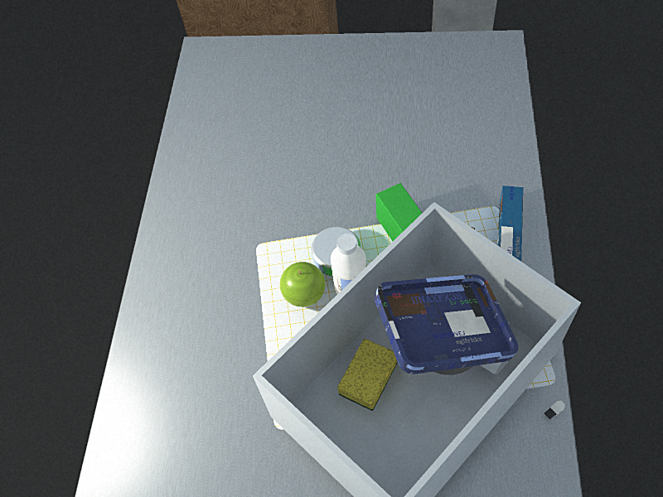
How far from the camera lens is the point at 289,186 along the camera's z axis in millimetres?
1328

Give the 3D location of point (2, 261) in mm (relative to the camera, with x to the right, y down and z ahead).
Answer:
(-1101, 43, 2364)

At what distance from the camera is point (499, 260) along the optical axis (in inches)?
40.81

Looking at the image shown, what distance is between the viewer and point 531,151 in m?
1.329

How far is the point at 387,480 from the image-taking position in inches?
40.45

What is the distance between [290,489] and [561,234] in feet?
4.973

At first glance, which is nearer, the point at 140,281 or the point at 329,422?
the point at 329,422

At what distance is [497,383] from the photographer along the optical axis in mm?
1092

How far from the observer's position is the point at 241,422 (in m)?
1.093

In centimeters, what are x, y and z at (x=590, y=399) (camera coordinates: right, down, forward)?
(72.2, 42.2, 196.9)

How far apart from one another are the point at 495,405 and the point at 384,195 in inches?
16.95

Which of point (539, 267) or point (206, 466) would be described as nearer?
point (206, 466)

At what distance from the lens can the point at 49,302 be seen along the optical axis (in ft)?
7.433

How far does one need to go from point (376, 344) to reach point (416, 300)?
0.447 ft

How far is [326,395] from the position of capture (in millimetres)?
1102

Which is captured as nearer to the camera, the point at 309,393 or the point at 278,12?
the point at 309,393

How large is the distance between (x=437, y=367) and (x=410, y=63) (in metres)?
0.769
